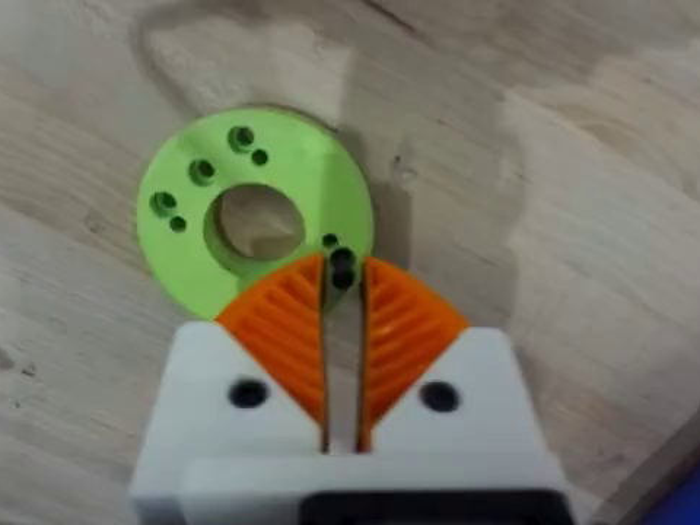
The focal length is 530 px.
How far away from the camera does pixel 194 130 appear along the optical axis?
7.15 inches

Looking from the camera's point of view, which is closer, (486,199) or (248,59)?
(248,59)

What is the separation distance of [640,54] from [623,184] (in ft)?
0.156

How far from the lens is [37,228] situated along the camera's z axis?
21.5 cm

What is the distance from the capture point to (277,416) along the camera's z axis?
0.112 meters

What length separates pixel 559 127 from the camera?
0.203 metres

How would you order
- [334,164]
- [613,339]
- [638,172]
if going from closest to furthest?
[334,164]
[638,172]
[613,339]

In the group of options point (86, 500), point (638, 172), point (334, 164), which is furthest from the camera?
point (86, 500)

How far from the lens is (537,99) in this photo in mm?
199

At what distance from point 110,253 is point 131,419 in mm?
85

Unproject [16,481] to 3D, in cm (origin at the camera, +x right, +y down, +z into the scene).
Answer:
(-16.9, 11.1, 26.5)

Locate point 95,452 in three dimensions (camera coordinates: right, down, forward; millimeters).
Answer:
(-125, 94, 259)

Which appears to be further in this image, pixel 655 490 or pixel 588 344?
pixel 655 490

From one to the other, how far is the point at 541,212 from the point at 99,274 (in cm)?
18.4

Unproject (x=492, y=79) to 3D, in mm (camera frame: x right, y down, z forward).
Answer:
(52, -67, 196)

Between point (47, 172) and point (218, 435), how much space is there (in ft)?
0.501

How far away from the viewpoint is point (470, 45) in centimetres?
19.1

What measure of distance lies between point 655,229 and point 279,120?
0.512 ft

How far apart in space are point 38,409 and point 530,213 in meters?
0.239

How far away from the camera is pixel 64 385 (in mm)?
244

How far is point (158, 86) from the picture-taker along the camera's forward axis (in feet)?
0.637

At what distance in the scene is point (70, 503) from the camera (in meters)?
0.271

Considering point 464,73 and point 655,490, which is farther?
point 655,490
